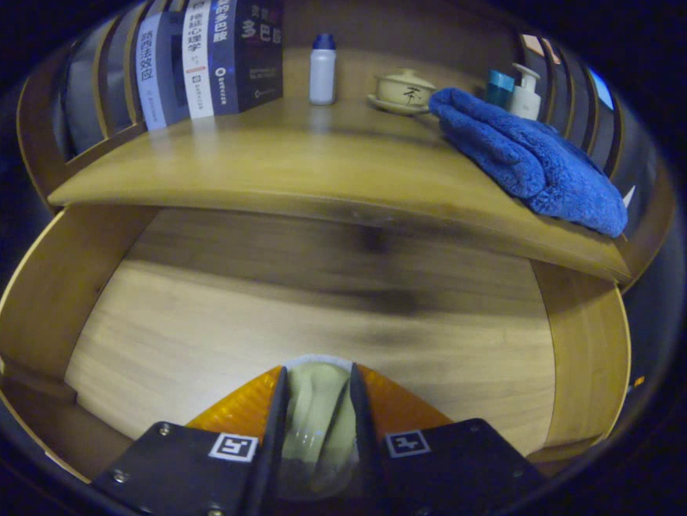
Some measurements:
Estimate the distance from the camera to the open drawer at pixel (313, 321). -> around 0.203 meters
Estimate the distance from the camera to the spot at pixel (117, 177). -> around 0.130 meters
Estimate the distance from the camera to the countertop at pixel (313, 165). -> around 0.142 meters
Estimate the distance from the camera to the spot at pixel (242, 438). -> around 0.057 meters
